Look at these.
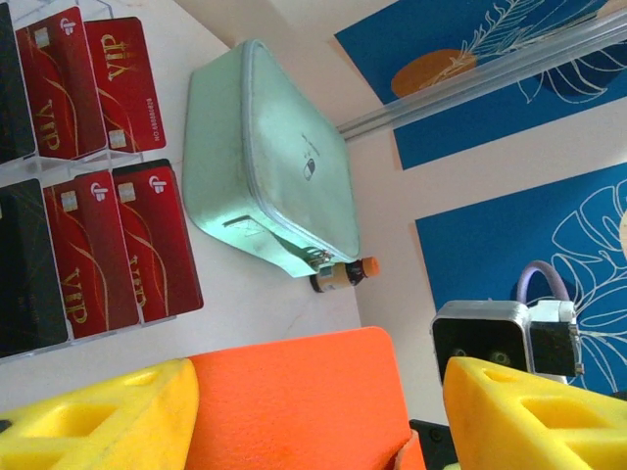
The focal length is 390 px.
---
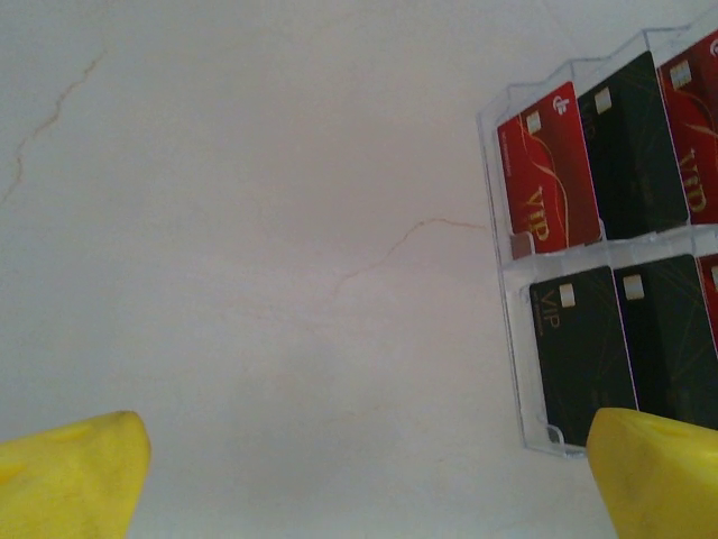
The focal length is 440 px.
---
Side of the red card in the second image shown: right.
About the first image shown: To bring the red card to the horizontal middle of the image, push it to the right.
